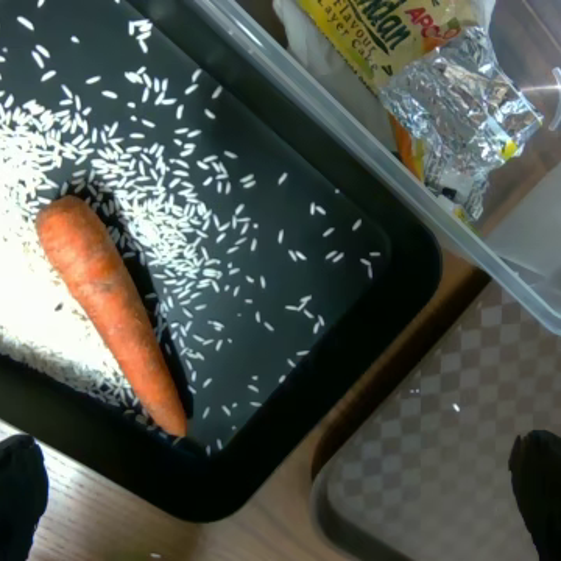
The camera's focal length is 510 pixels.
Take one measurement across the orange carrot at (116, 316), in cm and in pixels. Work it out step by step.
Actual size ≈ 13.3 cm
Opposite edges: (54, 203), (183, 435)
Size in pixels = √((183 - 54)² + (435 - 203)²) = 265 px
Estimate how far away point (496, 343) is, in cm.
29.9
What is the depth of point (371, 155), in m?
0.161
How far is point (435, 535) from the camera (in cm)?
33.6
